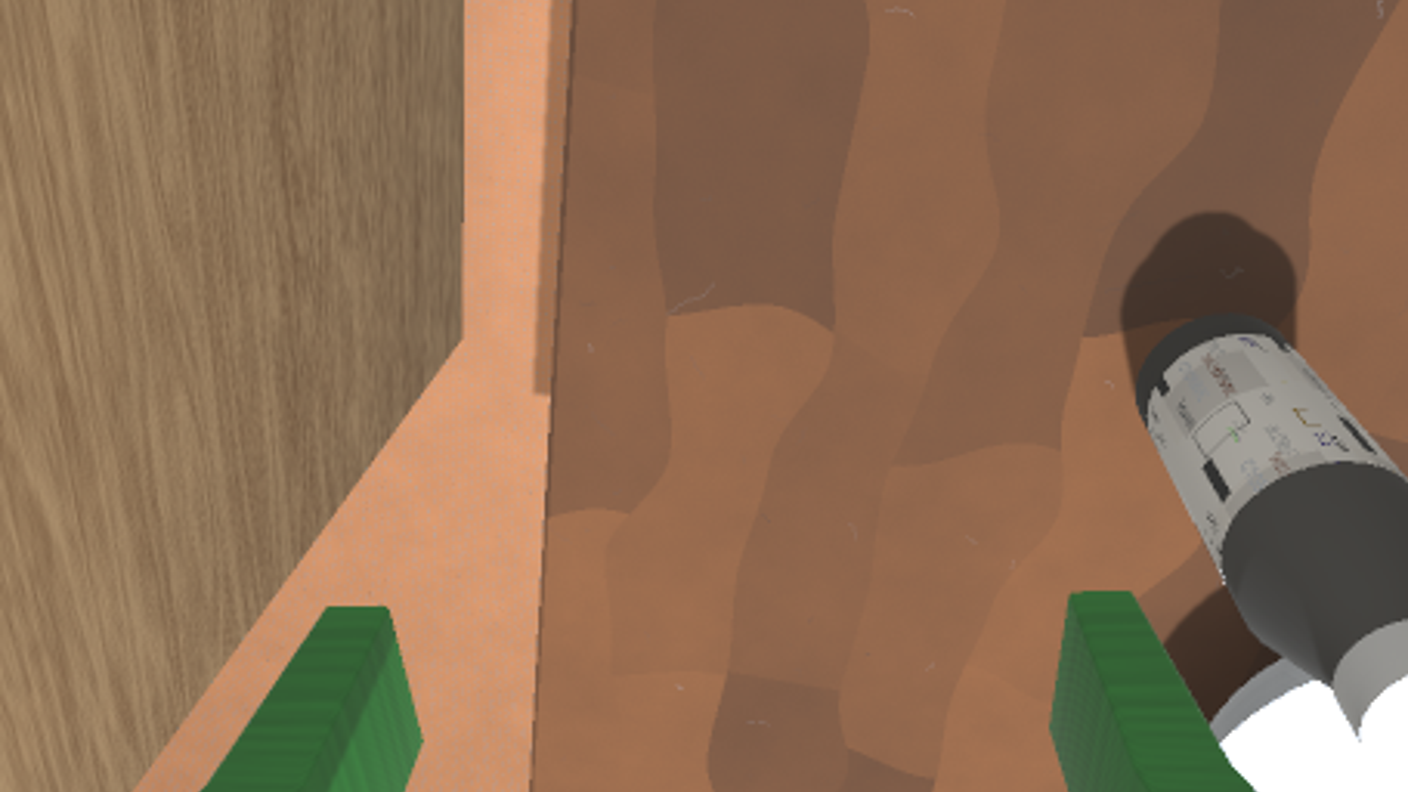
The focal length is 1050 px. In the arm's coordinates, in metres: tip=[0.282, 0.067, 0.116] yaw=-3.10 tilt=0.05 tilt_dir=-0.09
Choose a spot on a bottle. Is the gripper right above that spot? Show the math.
Bottle: at (1325, 546)
Where the gripper would land: (793, 186)
Error right in the image ~ 0.118 m
Error up in the image ~ -0.046 m
Image right, in the arm's axes = (cos(yaw), sin(yaw)) = (cos(-3.10), sin(-3.10)) = (-0.999, -0.042)
Image up, in the arm's axes = (-sin(yaw), cos(yaw)) = (0.042, -0.999)
Move = error right * image right + error up * image up = 0.118 * (-0.999, -0.042) + (-0.046) * (0.042, -0.999) = (-0.120, 0.041) m
Goal = tip + move = (0.282, 0.067) + (-0.120, 0.041) = (0.162, 0.108) m
Distance to move = sqrt((-0.120)**2 + 0.041**2) = 0.127 m
Lined up (within 0.02 m)? 0.127 >= 0.02, so no
